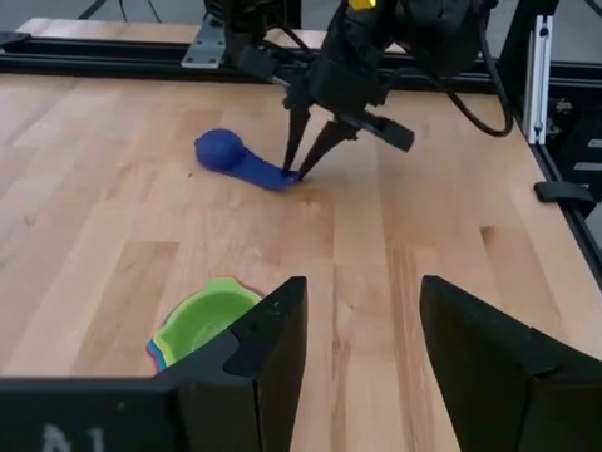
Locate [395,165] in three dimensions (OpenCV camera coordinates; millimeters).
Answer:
(104, -66, 439)

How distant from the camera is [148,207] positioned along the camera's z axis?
1.318 feet

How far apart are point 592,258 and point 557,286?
0.055 m

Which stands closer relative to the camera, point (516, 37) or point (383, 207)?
point (383, 207)

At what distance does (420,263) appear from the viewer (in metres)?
0.350

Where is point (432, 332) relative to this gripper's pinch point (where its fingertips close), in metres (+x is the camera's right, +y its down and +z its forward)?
(0.014, 0.005, -0.014)

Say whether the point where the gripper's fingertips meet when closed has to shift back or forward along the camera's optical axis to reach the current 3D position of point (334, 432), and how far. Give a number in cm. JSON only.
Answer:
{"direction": "forward", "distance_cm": 15.2}

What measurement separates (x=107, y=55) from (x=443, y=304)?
0.629 m

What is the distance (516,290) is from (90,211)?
0.393m

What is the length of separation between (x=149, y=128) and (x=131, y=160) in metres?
0.057

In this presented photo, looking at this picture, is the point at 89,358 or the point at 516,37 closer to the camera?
the point at 89,358

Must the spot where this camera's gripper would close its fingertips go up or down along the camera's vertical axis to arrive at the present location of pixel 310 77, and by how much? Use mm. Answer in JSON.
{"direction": "up", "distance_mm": 147}

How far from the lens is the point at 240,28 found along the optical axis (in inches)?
20.54

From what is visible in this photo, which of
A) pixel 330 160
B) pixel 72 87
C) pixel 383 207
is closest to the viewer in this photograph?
pixel 383 207

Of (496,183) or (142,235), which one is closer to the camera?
(142,235)

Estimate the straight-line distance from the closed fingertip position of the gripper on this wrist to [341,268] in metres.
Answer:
0.241

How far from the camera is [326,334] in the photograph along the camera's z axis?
1.008ft

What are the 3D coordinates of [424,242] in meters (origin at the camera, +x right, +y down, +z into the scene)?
(0.113, 0.016, 0.366)

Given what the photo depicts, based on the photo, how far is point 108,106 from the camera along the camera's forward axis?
52.1cm

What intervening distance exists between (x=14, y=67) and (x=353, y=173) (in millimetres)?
489

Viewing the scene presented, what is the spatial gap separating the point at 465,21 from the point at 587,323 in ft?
0.838

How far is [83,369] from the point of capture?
0.295 meters

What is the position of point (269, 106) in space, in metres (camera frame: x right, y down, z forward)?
(-0.039, -0.151, 0.517)

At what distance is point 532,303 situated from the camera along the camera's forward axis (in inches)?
12.60

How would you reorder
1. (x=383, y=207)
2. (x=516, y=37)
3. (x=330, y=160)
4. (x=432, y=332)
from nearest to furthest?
(x=432, y=332)
(x=383, y=207)
(x=330, y=160)
(x=516, y=37)

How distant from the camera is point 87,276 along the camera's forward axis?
0.348 metres

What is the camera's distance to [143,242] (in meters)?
0.371
